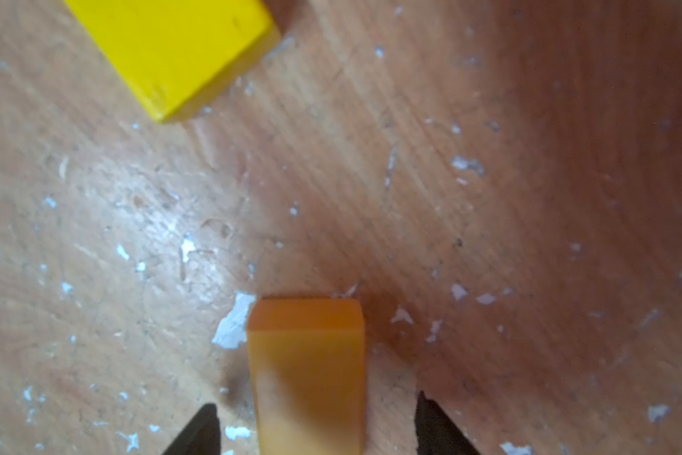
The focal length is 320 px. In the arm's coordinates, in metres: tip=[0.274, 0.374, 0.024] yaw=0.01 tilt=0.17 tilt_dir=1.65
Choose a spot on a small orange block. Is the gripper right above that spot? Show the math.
Small orange block: pixel (308, 404)
Going straight down, the gripper lands at: (320, 421)
Error right in the image ≈ -0.003 m
Error up in the image ≈ 0.014 m
Image right, in the arm's axes = (cos(yaw), sin(yaw)) = (cos(0.01), sin(0.01)) = (1.000, 0.010)
Image up, in the arm's axes = (-sin(yaw), cos(yaw)) = (-0.010, 1.000)
Move = error right * image right + error up * image up = -0.003 * (1.000, 0.010) + 0.014 * (-0.010, 1.000) = (-0.003, 0.014) m
Goal = tip + move = (0.274, 0.374) + (-0.003, 0.014) = (0.271, 0.388) m
Distance to move = sqrt((-0.003)^2 + 0.014^2) = 0.014 m
Lined up (within 0.02 m)? 0.014 < 0.02, so yes
